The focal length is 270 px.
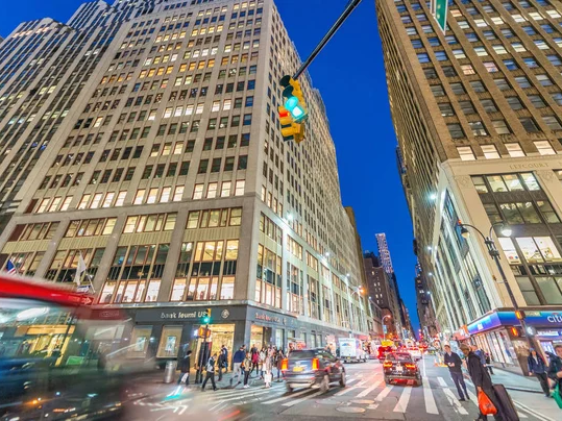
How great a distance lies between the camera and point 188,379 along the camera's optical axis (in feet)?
51.4

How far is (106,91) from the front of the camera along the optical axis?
159 ft

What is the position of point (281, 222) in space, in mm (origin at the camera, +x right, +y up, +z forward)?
(58, -1590, 35300)

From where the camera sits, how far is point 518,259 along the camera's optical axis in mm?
22807

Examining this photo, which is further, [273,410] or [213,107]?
[213,107]

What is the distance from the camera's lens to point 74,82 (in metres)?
54.9

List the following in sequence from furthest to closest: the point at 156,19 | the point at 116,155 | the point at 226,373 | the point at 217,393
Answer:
1. the point at 156,19
2. the point at 116,155
3. the point at 226,373
4. the point at 217,393

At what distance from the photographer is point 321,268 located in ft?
158

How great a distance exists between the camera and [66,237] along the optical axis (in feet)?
106

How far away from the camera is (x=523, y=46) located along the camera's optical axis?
37237 mm

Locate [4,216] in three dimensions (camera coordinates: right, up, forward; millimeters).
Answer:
(-36060, -766, 36425)

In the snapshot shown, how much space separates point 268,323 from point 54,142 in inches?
1687

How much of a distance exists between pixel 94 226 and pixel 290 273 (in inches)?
951

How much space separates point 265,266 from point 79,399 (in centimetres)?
2353

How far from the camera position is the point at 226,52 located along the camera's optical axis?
47460 mm

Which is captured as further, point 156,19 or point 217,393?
point 156,19

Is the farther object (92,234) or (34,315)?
(92,234)

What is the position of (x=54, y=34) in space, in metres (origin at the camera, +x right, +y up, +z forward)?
(-59.51, 46.29, 73.00)

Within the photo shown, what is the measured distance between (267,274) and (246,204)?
795 centimetres

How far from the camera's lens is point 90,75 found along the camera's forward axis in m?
54.4

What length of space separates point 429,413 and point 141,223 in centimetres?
3116

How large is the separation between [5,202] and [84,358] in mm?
45787

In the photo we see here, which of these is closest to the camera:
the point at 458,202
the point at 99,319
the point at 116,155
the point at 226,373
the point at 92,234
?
the point at 99,319
